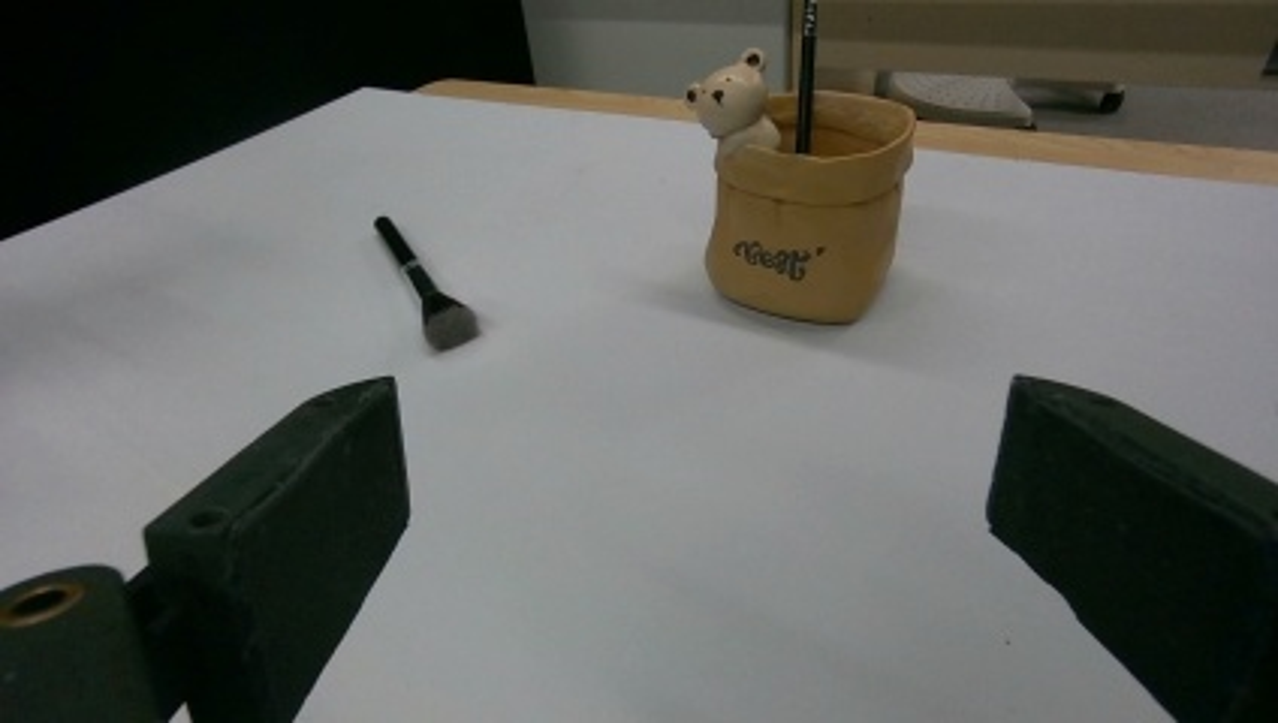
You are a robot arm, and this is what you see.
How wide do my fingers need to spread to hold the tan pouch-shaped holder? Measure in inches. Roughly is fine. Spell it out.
three inches
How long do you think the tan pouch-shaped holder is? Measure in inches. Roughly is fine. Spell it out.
four inches
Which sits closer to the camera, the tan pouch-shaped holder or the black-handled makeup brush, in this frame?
the tan pouch-shaped holder
